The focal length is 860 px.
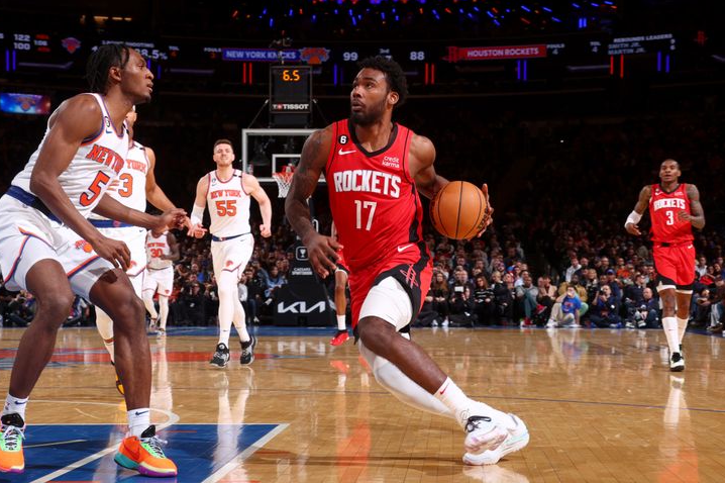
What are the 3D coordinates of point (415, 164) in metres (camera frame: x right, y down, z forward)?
(0.29, -0.43, 4.75)

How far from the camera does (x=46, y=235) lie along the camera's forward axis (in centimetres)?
437

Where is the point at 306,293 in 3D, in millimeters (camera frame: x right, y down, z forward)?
(-1157, 1073, 17722)

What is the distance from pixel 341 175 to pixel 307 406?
219cm

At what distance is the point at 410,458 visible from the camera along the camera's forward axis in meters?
4.40

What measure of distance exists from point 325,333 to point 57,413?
9.49m

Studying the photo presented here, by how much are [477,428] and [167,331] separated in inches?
487

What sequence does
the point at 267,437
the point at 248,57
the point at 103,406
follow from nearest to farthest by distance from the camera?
the point at 267,437 → the point at 103,406 → the point at 248,57

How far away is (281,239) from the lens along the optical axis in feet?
81.2

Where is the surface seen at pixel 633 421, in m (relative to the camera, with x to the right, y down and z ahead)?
(1.74, 1.15, 5.52)

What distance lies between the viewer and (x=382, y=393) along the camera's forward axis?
22.8 ft

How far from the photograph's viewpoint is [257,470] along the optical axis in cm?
404

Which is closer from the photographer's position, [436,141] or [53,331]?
[53,331]

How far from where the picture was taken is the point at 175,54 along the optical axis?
30528 millimetres

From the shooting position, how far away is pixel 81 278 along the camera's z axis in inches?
169

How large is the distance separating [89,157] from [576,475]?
2.85 metres

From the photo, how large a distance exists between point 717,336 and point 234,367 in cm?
947

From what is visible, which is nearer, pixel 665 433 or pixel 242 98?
pixel 665 433

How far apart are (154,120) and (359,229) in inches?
1155

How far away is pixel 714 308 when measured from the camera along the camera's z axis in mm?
16496

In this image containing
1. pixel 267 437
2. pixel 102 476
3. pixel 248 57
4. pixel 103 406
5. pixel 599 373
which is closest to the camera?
pixel 102 476

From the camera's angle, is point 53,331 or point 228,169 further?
point 228,169

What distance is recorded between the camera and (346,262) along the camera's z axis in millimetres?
4813
